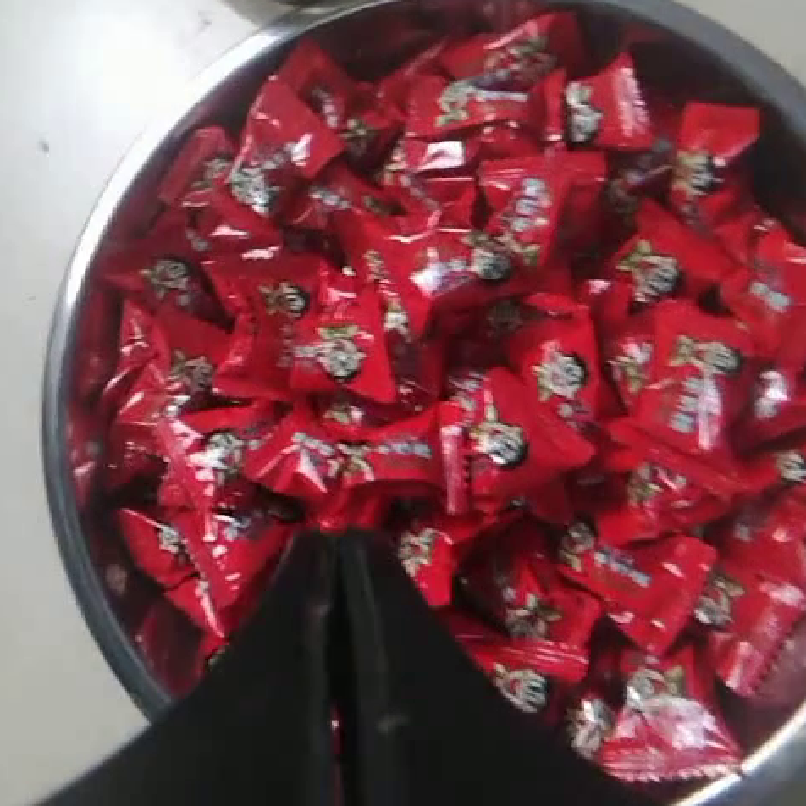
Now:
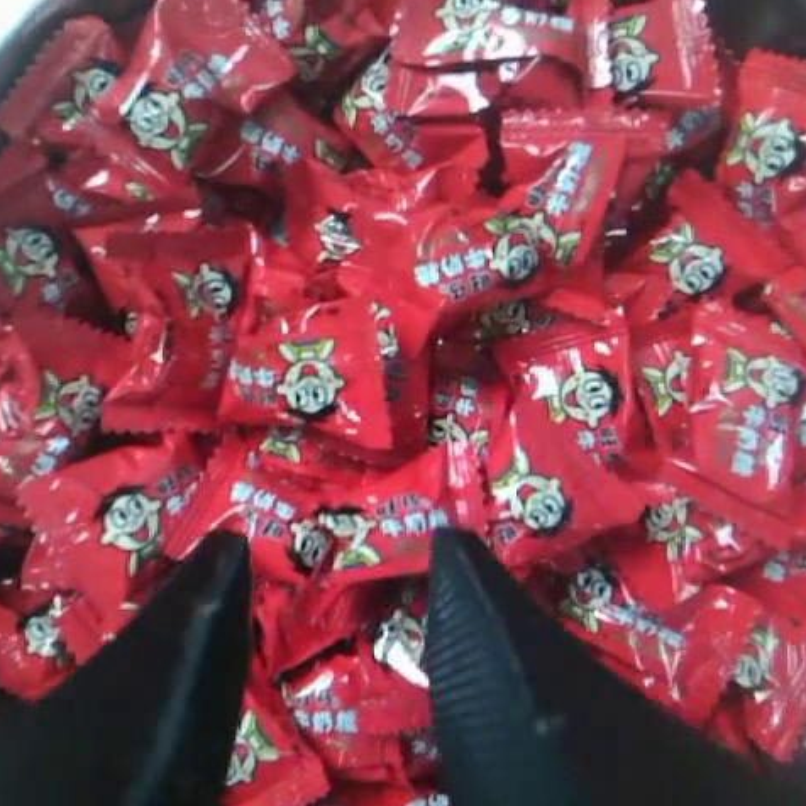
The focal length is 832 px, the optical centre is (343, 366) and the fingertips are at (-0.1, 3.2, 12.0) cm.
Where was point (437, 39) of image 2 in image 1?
[438, 118]
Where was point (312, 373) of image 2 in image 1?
[340, 347]
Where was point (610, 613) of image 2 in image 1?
[590, 557]
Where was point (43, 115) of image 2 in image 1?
[185, 190]
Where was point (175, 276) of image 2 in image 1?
[259, 288]
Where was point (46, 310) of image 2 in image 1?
[178, 310]
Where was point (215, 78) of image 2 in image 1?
[287, 156]
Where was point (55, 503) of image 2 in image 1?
[175, 437]
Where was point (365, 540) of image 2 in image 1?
[363, 456]
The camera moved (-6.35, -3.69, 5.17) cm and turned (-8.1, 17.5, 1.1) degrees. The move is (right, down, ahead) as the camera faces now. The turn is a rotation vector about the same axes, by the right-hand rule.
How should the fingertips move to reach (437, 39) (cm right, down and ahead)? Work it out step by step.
Match in image 1: (438, 118)
Lens distortion: small
With the camera's turn undone = (438, 118) rotated by (8.1, -17.5, -1.1) degrees = (173, -21)
Shift in x = 173 - 437 = -264 px
Pixels from centre = 173 - 343 = -170 px
Depth = (focal length * move right - pixels from centre * move ahead) / shift = (832 * (-6.35) - (-170) * 5.17) / (-264) = (-5283.2 - (-878.9)) / (-264) = -4404.3 / (-264) = 16.7 cm
Right of the camera = (x - centre x) * depth / focal length = (437 - 343) * 16.7 / 832 = 1.9 cm
Down from the camera = (y - centre y) * depth / focal length = (39 - 366) * 16.7 / 832 = -6.6 cm
Offset = (right, down, depth) - fingertips = (1.9, -6.6, 16.7) - (-0.1, 3.2, 12.0) = (2.0, -9.8, 4.7) cm
Is that point where the fingertips would close? no
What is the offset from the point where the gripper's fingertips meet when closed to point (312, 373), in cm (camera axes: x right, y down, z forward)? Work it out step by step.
Match in image 1: (340, 347)
Lens distortion: small
With the camera's turn undone = (340, 347) rotated by (8.1, -17.5, -1.1) degrees = (73, 226)
Shift in x = 73 - 312 = -239 px
Pixels from centre = 73 - 343 = -270 px
Depth = (focal length * move right - pixels from centre * move ahead) / shift = (832 * (-6.35) - (-270) * 5.17) / (-239) = (-5283.2 - (-1395.9)) / (-239) = -3887.3 / (-239) = 16.3 cm
Right of the camera = (x - centre x) * depth / focal length = (312 - 343) * 16.3 / 832 = -0.6 cm
Down from the camera = (y - centre y) * depth / focal length = (373 - 366) * 16.3 / 832 = 0.1 cm
Offset = (right, down, depth) - fingertips = (-0.6, 0.1, 16.3) - (-0.1, 3.2, 12.0) = (-0.5, -3.1, 4.3) cm
Is that point where the fingertips would close? no
